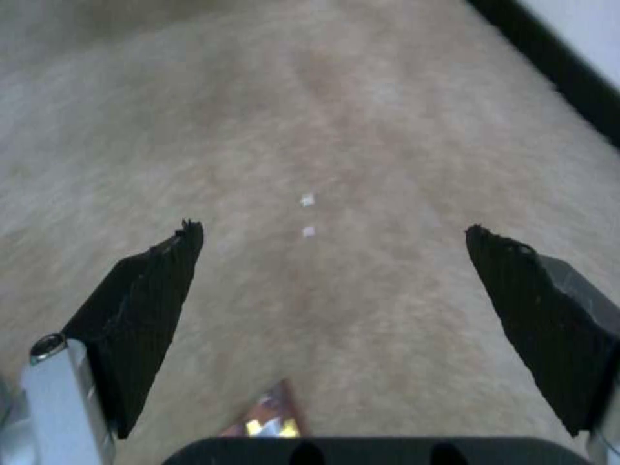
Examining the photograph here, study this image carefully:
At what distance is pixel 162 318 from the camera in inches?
3.61

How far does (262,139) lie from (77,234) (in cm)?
18.2

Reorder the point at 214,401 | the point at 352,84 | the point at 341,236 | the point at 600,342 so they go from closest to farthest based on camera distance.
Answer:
the point at 600,342 → the point at 214,401 → the point at 341,236 → the point at 352,84

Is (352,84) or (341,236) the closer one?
(341,236)

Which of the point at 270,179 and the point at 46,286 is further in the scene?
the point at 270,179

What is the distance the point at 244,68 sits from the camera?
14.88 inches

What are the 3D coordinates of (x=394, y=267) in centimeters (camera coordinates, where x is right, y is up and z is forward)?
(7.9, -2.4, 29.9)

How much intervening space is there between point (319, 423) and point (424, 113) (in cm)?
29.8

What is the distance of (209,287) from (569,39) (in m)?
0.572

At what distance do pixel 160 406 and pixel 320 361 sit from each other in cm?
12.3

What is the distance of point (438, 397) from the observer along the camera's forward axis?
25.1 cm

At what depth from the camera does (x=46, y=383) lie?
0.061m

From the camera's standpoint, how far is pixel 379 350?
0.267 m

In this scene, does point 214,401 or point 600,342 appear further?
point 214,401

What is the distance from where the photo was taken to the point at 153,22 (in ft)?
1.250

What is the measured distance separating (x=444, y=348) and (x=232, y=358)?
17.8cm

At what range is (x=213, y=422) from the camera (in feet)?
0.766

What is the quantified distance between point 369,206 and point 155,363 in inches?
10.34

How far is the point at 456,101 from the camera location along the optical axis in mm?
411

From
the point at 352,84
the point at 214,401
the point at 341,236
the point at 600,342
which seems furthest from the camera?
the point at 352,84

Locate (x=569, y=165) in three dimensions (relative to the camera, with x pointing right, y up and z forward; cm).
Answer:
(34.1, 6.8, 41.1)

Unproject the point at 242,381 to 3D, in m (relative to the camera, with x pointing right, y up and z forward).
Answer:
(-0.054, -0.087, 0.249)

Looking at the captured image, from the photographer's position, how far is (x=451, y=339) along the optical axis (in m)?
0.271
